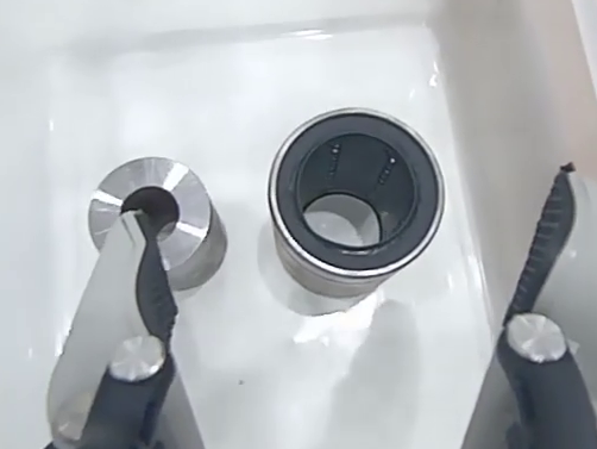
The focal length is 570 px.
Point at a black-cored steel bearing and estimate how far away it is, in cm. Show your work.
Pixel: (345, 280)
Opposite edges: (278, 250), (425, 146)
Size in the image = sqrt((425 - 278)**2 + (250 - 146)**2) = 180 px
Actual size ~ 5.3 cm
Distance from the camera = focal length * actual size / size in the image = 570 * 5.3 / 180 = 16.8 cm
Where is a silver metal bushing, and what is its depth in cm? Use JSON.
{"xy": [194, 224], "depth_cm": 17.7}
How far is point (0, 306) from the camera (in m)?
0.203
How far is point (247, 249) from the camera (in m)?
0.228
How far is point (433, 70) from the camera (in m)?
0.252
